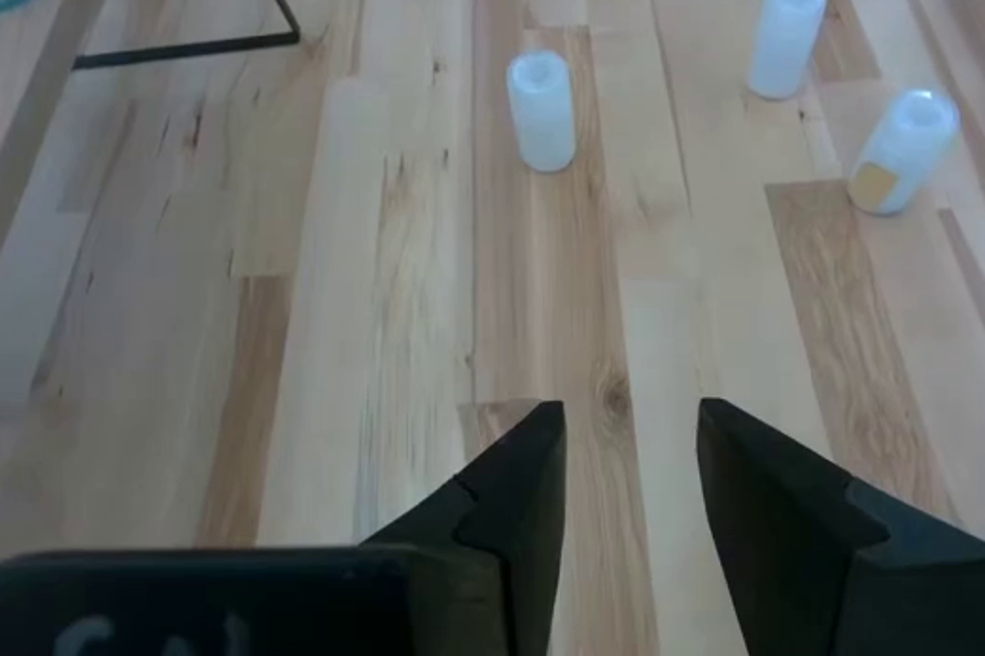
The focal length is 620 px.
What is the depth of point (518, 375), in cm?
30.3
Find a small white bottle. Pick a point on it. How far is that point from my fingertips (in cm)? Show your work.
Where the fingertips would meet: at (631, 431), depth ≈ 11.0 cm
Small white bottle: at (915, 133), depth ≈ 28.5 cm
Ahead = object depth - fingertip depth = 28.5 - 11.0 = 17.5 cm
Right of the fingertips ≈ 15.0 cm
Down from the fingertips ≈ -10.8 cm
Distance = sqrt(ahead^2 + right^2 + down^2) = sqrt(17.5^2 + 15.0^2 + (-10.8)^2) = 25.5 cm
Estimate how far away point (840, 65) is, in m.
0.386
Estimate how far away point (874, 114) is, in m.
0.367
